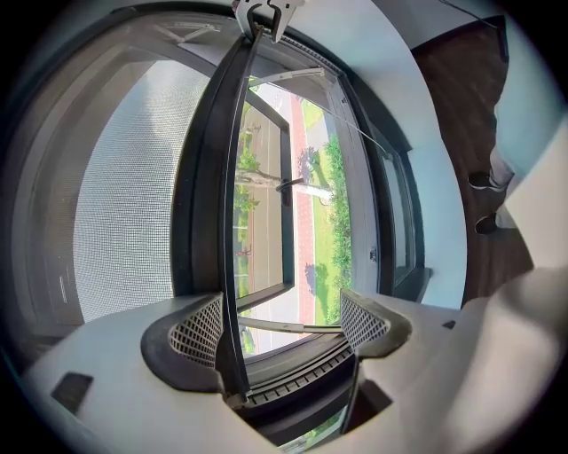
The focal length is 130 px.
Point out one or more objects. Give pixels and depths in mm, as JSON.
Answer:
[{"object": "bar", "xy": [214, 178], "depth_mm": 100}]

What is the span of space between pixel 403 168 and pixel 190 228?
1272 mm

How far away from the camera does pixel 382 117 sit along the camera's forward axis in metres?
0.514

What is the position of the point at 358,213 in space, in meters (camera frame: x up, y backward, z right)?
(0.037, -0.327, 0.191)

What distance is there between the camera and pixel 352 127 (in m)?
0.321

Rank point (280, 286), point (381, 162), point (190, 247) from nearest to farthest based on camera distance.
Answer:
1. point (190, 247)
2. point (381, 162)
3. point (280, 286)

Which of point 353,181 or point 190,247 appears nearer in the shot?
point 190,247

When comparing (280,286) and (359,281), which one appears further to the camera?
(280,286)

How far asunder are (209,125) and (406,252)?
1.173 meters

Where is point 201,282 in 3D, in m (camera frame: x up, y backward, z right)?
(-0.041, -0.086, -0.062)

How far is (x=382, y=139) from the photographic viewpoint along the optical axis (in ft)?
2.208

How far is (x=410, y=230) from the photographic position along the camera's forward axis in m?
0.749

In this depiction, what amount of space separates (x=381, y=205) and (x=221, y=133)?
1.115 feet

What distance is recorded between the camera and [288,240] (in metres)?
0.545

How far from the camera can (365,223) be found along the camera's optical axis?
305 mm

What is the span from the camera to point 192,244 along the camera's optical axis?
88 mm

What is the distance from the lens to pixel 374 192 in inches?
11.04

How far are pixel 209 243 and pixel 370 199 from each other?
1.103 feet
